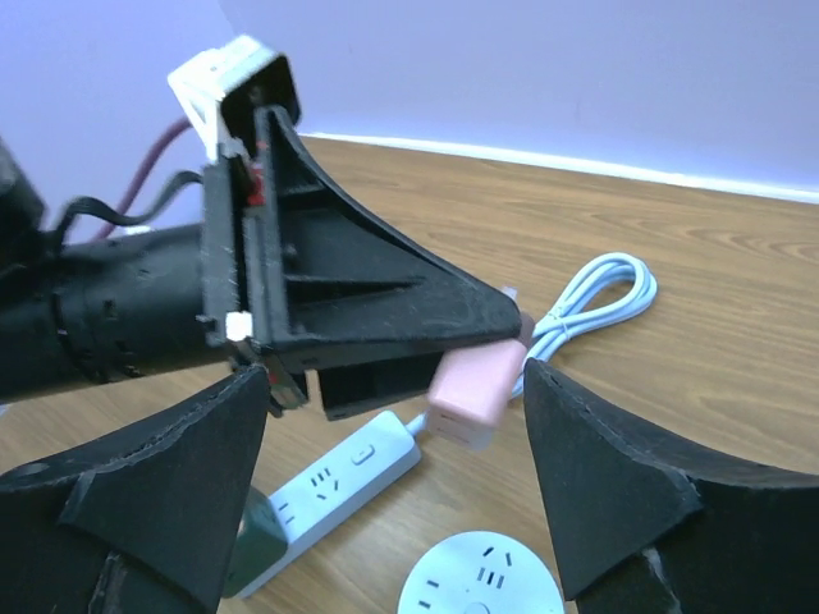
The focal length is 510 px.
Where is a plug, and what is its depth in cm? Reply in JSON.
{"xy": [476, 384], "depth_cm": 16.7}
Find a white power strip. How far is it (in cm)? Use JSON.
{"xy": [339, 472], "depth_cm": 38.2}
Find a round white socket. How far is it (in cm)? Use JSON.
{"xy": [480, 596], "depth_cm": 29.9}
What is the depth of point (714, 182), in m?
0.501
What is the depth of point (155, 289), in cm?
17.4
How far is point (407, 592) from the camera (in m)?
0.313
